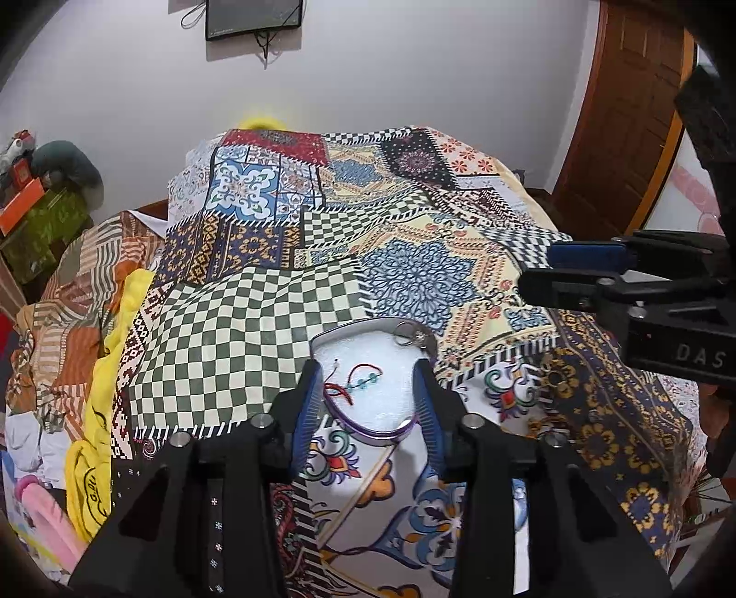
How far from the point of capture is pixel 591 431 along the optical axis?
15.1 centimetres

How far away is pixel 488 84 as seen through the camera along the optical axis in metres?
1.148

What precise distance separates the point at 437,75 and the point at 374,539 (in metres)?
1.622

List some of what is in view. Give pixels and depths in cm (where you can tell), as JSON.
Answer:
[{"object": "red cord bracelet", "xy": [354, 384]}, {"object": "wooden door", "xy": [630, 115]}, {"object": "silver ring", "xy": [410, 332]}, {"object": "heart-shaped tray", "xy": [391, 368], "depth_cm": 21.5}]

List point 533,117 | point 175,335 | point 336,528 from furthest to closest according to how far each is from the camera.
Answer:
point 533,117 → point 175,335 → point 336,528

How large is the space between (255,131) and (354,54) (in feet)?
2.663

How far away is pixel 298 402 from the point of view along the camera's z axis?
0.088 meters

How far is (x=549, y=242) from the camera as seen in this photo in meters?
0.356

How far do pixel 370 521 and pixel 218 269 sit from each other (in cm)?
33.6

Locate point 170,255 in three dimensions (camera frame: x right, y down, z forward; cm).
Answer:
(-31.3, -6.4, 36.4)

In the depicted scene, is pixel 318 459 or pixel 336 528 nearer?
pixel 336 528

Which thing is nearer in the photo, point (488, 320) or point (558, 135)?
point (488, 320)

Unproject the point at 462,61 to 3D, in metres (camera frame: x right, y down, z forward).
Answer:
(0.484, -1.217, 1.023)

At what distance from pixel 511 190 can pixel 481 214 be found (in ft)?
0.784

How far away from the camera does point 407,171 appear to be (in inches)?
24.24

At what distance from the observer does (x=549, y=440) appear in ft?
0.201

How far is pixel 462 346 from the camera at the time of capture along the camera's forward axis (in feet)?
0.776

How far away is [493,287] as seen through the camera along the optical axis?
0.883 feet
